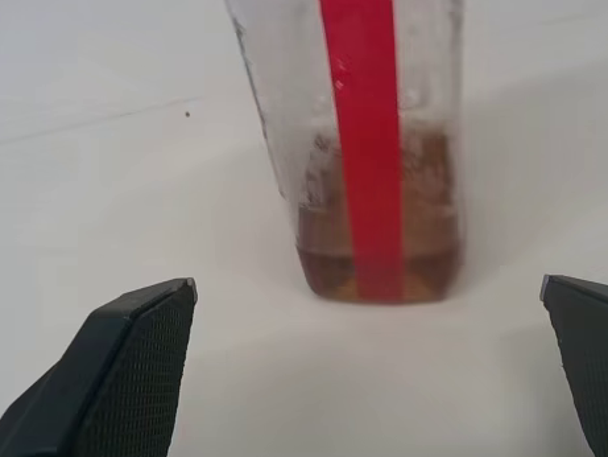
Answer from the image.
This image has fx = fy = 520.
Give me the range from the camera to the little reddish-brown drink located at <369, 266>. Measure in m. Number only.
0.135
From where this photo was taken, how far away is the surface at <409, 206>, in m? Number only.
0.123
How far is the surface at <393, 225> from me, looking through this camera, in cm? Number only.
12.7
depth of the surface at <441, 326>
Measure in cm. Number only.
13.1
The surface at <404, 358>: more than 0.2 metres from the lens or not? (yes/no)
no
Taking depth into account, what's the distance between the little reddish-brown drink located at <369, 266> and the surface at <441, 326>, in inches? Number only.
0.9
